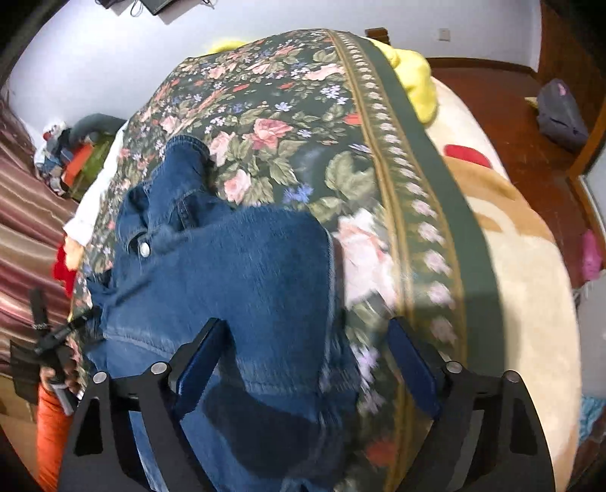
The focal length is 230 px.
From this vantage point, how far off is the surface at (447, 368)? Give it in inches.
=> 2.6 inches
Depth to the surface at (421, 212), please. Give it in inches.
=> 5.1 inches
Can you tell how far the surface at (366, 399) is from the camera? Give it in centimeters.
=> 10.9 centimeters
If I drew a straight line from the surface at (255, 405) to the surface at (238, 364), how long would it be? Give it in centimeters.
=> 2.2 centimeters
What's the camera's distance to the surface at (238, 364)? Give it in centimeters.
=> 9.9 centimeters
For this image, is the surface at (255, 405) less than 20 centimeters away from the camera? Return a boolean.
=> True
